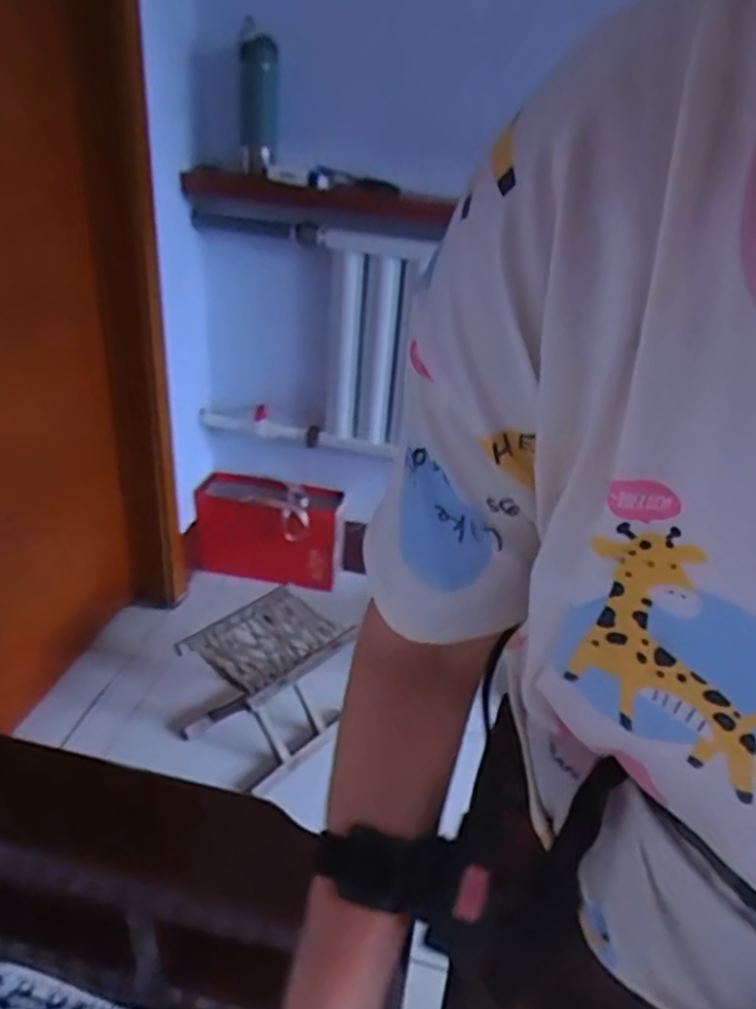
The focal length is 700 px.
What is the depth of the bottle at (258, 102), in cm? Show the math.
Edges: (258, 32), (260, 171)
Actual size ≈ 28.7 cm
Apparent size = √((260 − 258)² + (171 − 32)²) = 139 px
Depth = focal length × actual size ÷ apparent size = 700 × 28.7 ÷ 139 = 144.5 cm
